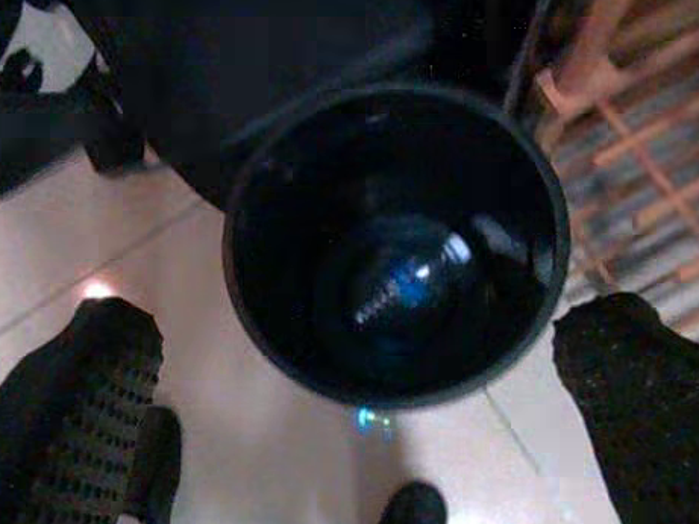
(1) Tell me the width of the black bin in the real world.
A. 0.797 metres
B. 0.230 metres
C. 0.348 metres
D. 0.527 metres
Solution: B
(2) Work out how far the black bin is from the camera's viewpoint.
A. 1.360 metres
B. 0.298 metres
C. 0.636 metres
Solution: C
